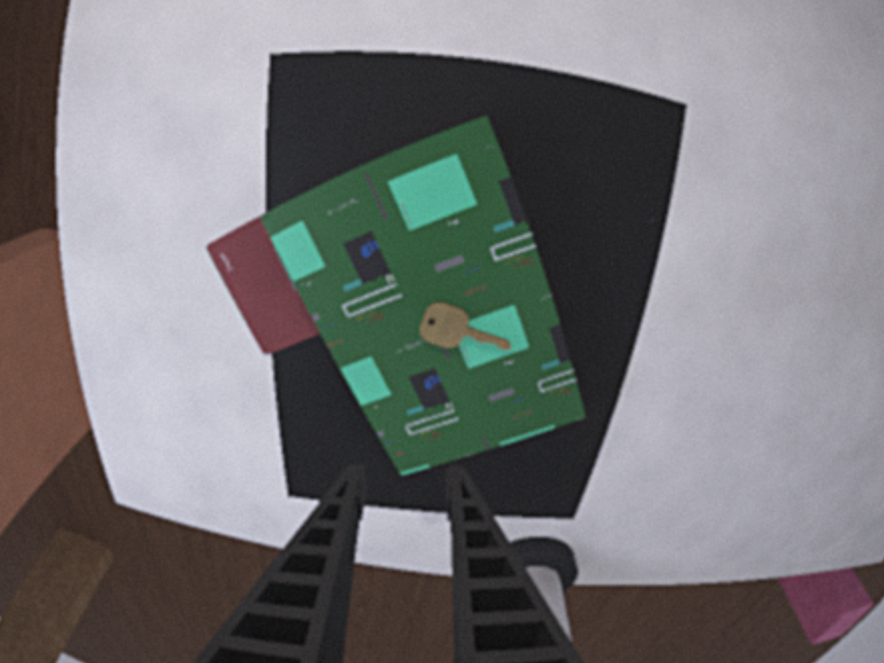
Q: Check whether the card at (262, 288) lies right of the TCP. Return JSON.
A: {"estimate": false}
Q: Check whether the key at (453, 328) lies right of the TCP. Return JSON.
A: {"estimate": true}
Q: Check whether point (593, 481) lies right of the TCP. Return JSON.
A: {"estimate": true}
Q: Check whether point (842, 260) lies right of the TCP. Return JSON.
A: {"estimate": true}
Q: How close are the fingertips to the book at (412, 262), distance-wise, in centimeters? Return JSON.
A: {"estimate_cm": 11.9}
